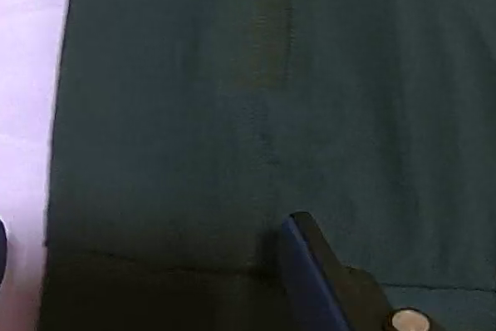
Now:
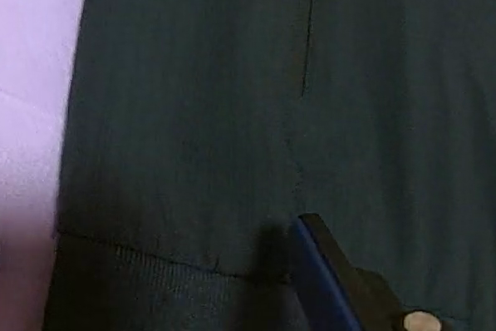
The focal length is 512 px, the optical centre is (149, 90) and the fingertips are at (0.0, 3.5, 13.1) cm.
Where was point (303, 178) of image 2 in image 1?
[284, 170]
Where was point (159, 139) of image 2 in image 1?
[134, 151]
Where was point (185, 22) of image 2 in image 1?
[157, 40]
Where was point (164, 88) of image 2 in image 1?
[137, 105]
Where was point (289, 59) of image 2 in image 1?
[266, 54]
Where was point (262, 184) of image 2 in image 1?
[233, 182]
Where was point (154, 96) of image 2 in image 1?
[129, 113]
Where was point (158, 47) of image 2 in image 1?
[131, 68]
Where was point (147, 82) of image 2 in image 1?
[121, 102]
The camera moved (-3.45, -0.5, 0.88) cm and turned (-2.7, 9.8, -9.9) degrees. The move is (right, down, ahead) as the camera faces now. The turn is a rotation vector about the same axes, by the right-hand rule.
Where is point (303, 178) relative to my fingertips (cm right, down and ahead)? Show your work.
Match in image 1: (284, 170)
Lens distortion: small
Without the rotation = (284, 170) rotated by (2.7, -9.8, 9.9) degrees = (180, 157)
Parallax in x = 180 - 303 = -123 px
Pixels from centre = 180 - 149 = 31 px
Depth = (focal length × move right - pixels from centre × move ahead) / parallax = (512 × (-3.45) - 31 × 0.88) / (-123) = (-1766.4 - 27.28) / (-123) = -1793.68 / (-123) = 14.6 cm
Right of the camera ≈ 4.6 cm
Down from the camera ≈ 2.6 cm
From the fingertips = (right, down, depth) - fingertips = (4.6, 2.6, 14.6) - (0.0, 3.5, 13.1) = (4.6, -0.9, 1.5) cm
Between the fingers? no
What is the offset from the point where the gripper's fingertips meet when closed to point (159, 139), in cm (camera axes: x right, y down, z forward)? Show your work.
Match in image 1: (134, 151)
Lens distortion: small
Without the rotation = (134, 151) rotated by (2.7, -9.8, 9.9) degrees = (37, 117)
Parallax in x = 37 - 159 = -122 px
Pixels from centre = 37 - 149 = -112 px
Depth = (focal length × move right - pixels from centre × move ahead) / parallax = (512 × (-3.45) - (-112) × 0.88) / (-122) = (-1766.4 - (-98.56)) / (-122) = -1667.84 / (-122) = 13.7 cm
Right of the camera = (x - centre x) × depth / focal length = (159 - 149) × 13.7 / 512 = 0.3 cm
Down from the camera = (y - centre y) × depth / focal length = (139 - 90) × 13.7 / 512 = 1.3 cm
From the fingertips = (right, down, depth) - fingertips = (0.3, 1.3, 13.7) - (0.0, 3.5, 13.1) = (0.3, -2.2, 0.6) cm
Between the fingers? no
